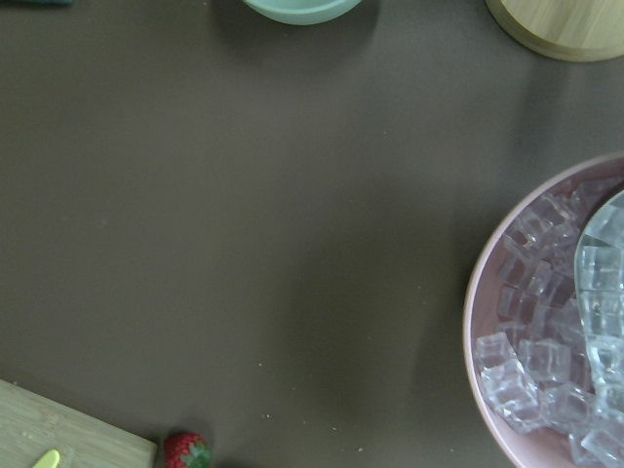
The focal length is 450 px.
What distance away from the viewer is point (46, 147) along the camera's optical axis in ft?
1.26

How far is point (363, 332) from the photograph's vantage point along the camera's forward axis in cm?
34.6

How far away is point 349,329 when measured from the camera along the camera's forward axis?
348 mm

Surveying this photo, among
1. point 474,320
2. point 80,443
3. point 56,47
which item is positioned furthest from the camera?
point 56,47

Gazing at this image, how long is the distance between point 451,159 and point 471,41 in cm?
9.2

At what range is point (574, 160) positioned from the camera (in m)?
0.33

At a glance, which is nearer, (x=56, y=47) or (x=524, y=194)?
(x=524, y=194)

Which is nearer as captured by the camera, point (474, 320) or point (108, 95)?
point (474, 320)

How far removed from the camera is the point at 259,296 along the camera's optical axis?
35.8 centimetres

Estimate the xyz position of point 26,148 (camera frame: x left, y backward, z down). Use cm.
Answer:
(24.6, -38.7, -7.2)

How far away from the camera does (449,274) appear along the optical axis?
1.112 feet

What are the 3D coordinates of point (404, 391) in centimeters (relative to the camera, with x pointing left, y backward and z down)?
(-6.9, -34.1, 12.0)

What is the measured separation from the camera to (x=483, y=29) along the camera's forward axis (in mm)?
343

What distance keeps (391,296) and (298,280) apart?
0.07 metres

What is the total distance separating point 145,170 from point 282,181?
0.378 ft

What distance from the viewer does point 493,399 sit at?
268 millimetres

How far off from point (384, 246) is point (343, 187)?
0.06m

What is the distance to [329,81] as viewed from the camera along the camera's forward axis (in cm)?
35.6

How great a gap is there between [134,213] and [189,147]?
7.1cm

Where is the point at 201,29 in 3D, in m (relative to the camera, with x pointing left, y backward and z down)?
(0.092, -0.371, -0.167)

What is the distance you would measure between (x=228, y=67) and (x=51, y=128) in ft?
0.53

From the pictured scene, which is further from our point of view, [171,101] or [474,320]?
[171,101]

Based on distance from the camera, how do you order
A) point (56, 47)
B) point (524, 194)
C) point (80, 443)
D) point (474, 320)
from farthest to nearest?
point (56, 47) → point (80, 443) → point (524, 194) → point (474, 320)
